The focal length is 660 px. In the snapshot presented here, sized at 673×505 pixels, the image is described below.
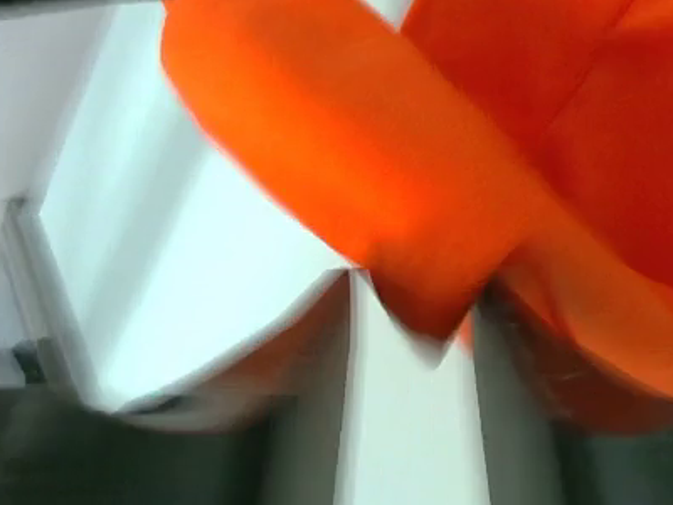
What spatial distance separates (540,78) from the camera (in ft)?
0.963

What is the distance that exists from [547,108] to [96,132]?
52.9 cm

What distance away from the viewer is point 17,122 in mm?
746

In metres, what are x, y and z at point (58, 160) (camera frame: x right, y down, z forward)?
(-0.320, -0.108, 0.758)

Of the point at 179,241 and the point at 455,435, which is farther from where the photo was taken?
the point at 179,241

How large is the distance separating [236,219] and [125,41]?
0.277 metres

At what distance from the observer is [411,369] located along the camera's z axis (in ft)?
1.181

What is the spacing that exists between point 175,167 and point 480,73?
0.326 metres

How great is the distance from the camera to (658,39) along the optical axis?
26.3 centimetres

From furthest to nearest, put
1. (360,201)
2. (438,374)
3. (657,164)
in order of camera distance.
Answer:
1. (438,374)
2. (657,164)
3. (360,201)

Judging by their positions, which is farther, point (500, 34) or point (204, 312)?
point (204, 312)

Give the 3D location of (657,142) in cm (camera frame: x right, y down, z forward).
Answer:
(14.1, -4.9, 26.1)

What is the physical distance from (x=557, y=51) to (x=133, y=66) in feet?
1.511

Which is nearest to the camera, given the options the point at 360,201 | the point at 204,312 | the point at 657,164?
the point at 360,201

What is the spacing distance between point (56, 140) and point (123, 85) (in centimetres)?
19.5

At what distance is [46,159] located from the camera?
2.621ft

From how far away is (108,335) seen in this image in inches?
24.96

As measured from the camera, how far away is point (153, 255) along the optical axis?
0.578 meters

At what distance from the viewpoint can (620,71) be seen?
27.6cm

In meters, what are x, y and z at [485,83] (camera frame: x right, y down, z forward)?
(0.075, -0.087, 0.311)

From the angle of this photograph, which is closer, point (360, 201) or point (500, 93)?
point (360, 201)

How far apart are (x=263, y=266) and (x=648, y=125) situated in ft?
0.932

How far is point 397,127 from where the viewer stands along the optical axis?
0.171 m
